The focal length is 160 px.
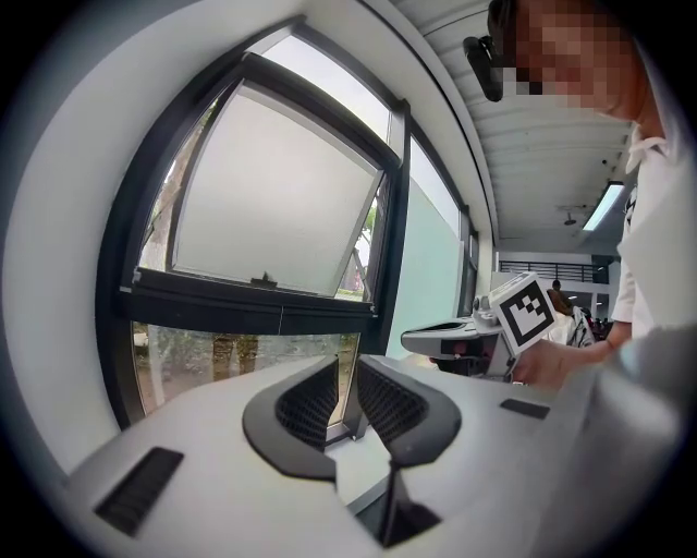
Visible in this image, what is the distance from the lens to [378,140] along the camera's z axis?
24.55 inches

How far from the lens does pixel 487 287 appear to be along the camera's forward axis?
2.34m

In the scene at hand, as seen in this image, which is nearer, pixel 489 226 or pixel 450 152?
pixel 450 152

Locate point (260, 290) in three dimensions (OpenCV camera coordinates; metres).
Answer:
(-0.228, 0.034, 0.407)

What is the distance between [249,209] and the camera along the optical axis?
0.58 metres

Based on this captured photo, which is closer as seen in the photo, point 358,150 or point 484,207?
point 358,150

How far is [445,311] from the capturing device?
1684mm

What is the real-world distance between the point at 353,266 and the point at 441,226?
3.514 ft

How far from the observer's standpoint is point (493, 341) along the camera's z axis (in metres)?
0.14

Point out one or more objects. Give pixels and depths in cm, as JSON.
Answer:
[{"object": "frosted top sash", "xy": [271, 207], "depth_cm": 62.1}]

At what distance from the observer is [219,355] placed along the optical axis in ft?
1.67

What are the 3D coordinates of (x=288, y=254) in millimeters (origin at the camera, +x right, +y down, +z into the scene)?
(-274, -108, 740)

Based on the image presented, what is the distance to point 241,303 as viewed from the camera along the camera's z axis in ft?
1.23

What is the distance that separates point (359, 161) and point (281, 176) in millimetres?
408

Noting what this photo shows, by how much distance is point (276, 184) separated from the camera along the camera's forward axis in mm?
593

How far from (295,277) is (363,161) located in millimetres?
694

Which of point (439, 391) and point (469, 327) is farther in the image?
point (469, 327)

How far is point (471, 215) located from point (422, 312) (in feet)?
6.75
